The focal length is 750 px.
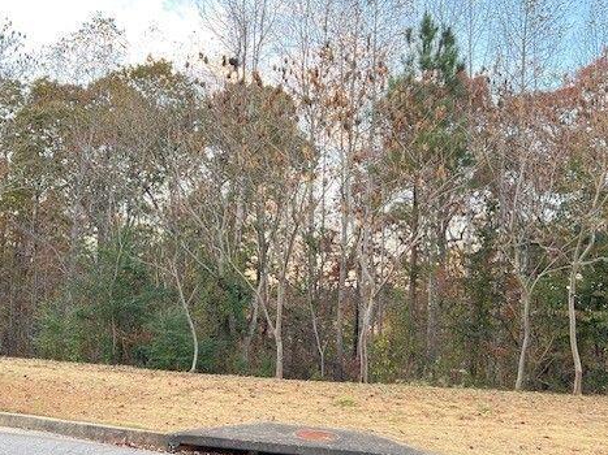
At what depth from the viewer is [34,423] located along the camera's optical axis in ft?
28.8

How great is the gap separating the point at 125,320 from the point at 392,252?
8.08 metres

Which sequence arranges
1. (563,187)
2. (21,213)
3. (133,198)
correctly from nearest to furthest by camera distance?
(563,187), (133,198), (21,213)

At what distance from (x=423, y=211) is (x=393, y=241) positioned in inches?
67.1

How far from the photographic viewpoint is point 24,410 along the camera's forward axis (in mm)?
9391

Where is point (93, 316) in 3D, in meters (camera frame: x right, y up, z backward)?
(-6.21, -2.63, -21.82)

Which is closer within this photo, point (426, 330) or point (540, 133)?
point (540, 133)

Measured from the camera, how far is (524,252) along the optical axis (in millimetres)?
20377

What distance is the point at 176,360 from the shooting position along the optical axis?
20.7 m

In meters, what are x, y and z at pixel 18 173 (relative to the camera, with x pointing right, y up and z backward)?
(-10.72, 2.03, -27.58)

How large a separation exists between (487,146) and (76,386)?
12164 millimetres

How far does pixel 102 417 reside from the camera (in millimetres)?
9355

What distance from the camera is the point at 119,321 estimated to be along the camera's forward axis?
72.0 feet

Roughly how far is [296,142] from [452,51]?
618 cm

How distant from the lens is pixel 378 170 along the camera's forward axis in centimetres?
1898

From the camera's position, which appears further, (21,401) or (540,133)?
(540,133)

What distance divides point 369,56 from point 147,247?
901 centimetres

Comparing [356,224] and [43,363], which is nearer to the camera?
[43,363]

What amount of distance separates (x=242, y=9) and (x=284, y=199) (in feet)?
19.1

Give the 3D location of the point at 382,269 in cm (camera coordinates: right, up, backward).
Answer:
(216, -117, -2097)

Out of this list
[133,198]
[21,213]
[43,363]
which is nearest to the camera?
[43,363]

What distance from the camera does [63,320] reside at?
889 inches

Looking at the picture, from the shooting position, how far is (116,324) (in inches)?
863
